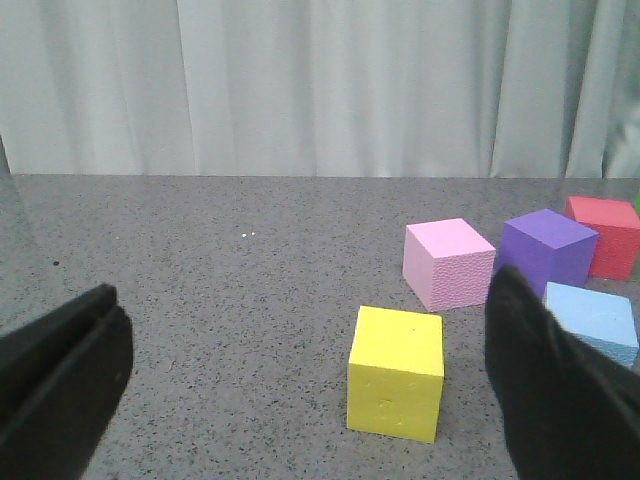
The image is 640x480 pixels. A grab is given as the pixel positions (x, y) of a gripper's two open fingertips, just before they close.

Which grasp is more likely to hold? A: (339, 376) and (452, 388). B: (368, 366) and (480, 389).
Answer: A

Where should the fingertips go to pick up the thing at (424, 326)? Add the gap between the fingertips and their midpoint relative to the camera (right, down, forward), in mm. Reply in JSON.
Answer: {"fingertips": [[339, 362], [455, 379]], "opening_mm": 82, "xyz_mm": [54, 109, 350]}

